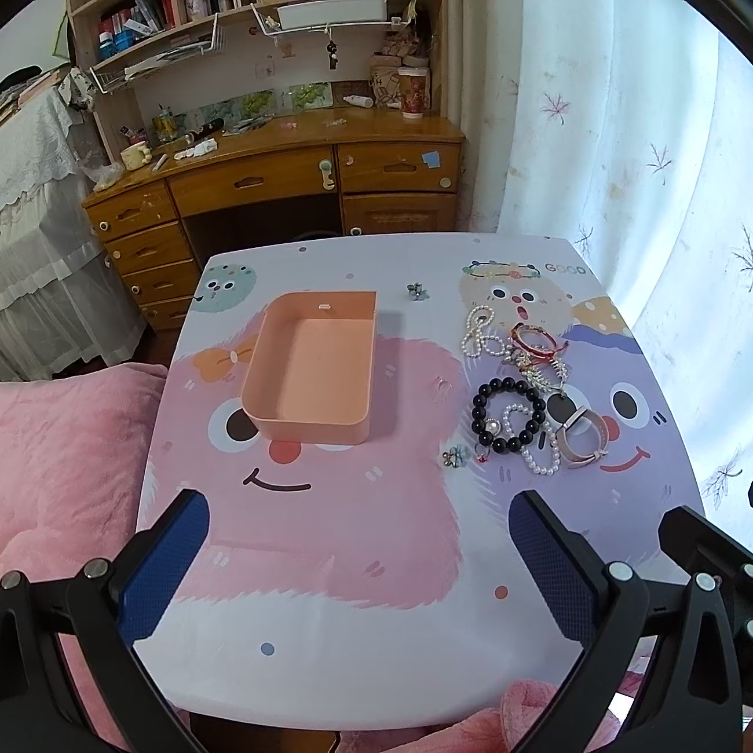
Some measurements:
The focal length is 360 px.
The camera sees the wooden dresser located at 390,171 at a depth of 827 mm.
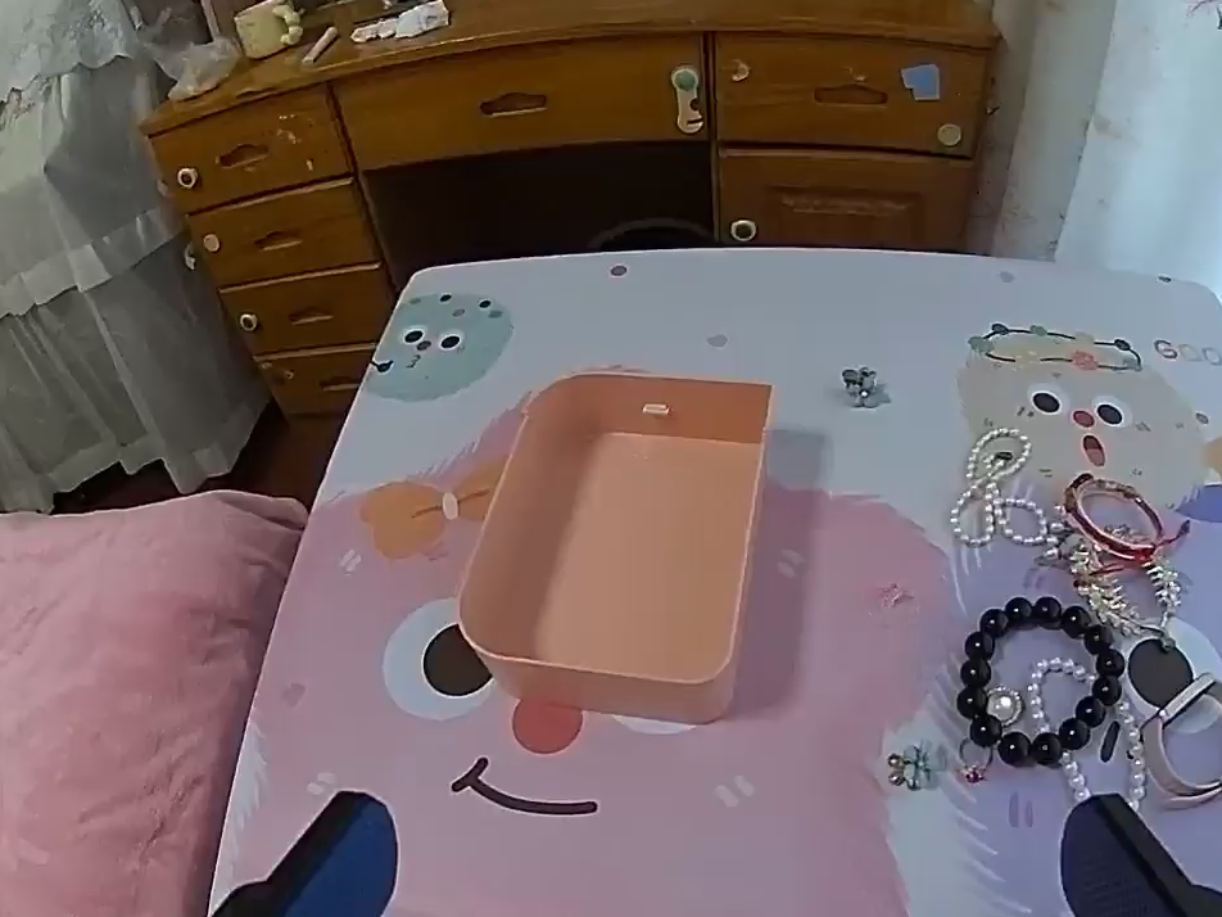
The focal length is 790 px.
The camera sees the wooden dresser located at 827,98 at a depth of 826 mm.
